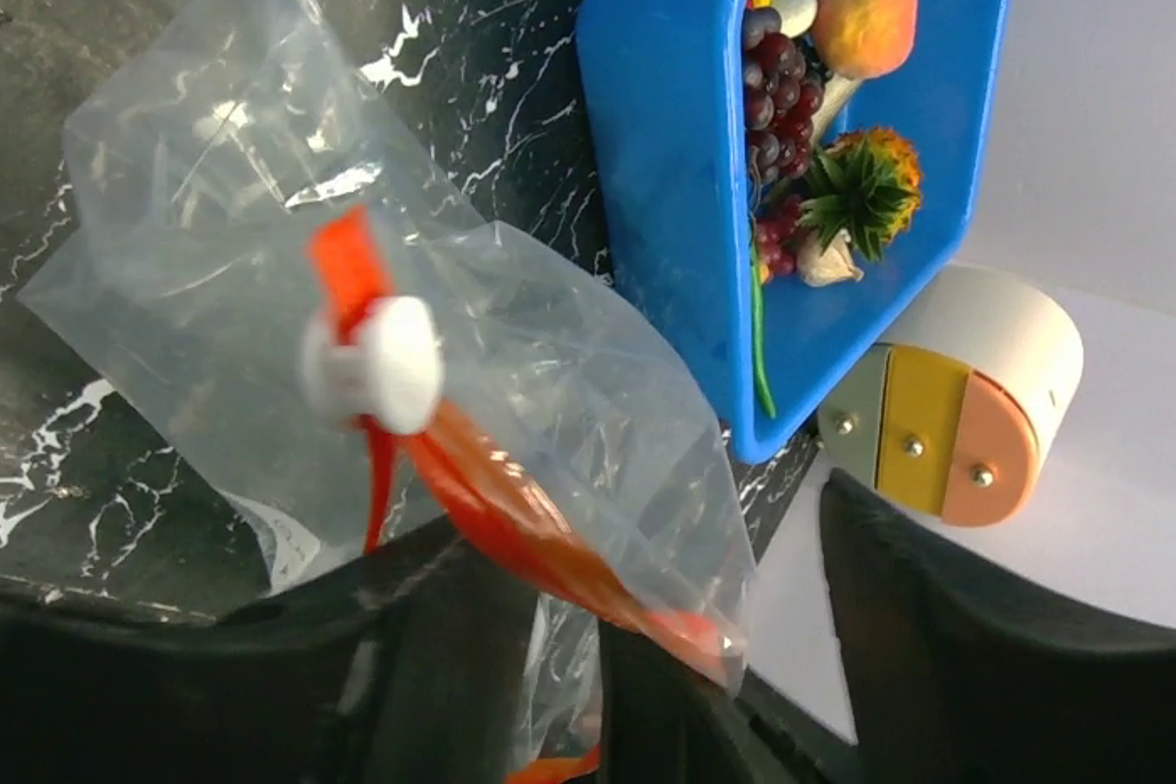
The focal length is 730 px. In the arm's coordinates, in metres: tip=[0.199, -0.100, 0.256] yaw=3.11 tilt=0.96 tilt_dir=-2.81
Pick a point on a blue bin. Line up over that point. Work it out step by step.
Blue bin: at (657, 29)
Spot straight below the gripper: (176, 223)
Gap right in the image ≈ 0.203 m
Gap up in the image ≈ 0.050 m
Image right, in the arm's axes = (cos(yaw), sin(yaw)) = (cos(3.11), sin(3.11)) = (-1.000, 0.032)
Image up, in the arm's axes = (-sin(yaw), cos(yaw)) = (-0.032, -1.000)
Move = gap right · image right + gap up · image up = 0.203 · (-1.000, 0.032) + 0.050 · (-0.032, -1.000) = (-0.205, -0.044) m
New position = tip + move = (0.199, -0.100) + (-0.205, -0.044) = (-0.006, -0.144) m
Length of the move = √((-0.205)² + (-0.044)²) = 0.210 m
Lined up before the move (within 0.02 m)? 0.210 ≥ 0.02, so no
